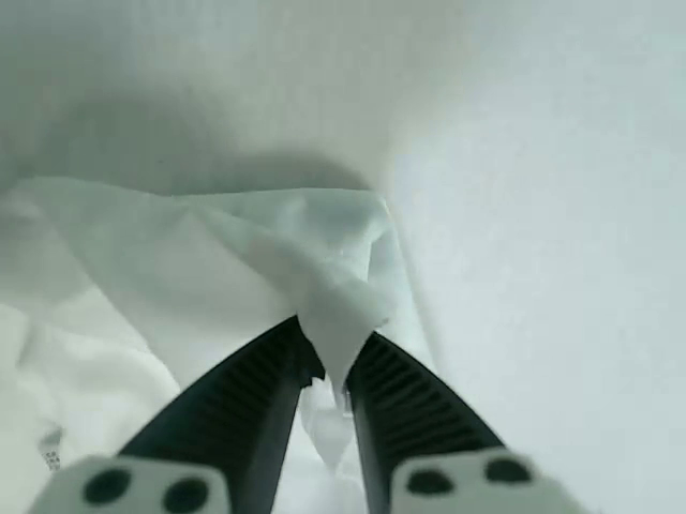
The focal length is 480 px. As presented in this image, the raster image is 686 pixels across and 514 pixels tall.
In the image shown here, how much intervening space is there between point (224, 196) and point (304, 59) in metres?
0.049

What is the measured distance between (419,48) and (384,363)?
9.5 cm

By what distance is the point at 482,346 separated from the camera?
191mm

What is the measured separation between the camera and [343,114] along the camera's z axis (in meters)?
0.152

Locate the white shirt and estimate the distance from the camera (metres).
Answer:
[204,257], 0.156 metres

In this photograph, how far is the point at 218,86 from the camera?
146 millimetres

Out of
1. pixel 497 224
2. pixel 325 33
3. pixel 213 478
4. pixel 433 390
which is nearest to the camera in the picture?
pixel 213 478

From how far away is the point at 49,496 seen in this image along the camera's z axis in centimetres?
6.8

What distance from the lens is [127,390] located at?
180 mm

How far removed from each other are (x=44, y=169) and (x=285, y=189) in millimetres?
75

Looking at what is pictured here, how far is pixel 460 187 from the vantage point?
164mm

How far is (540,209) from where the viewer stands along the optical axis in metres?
0.170

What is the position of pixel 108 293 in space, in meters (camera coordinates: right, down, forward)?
(-0.082, 0.012, 0.163)

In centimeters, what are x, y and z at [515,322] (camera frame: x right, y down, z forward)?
(6.3, 2.5, 18.8)

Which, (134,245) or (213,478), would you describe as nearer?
(213,478)

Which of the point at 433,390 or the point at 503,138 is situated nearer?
the point at 433,390

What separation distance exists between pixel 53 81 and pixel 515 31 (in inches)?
5.42

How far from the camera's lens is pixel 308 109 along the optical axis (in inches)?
5.92
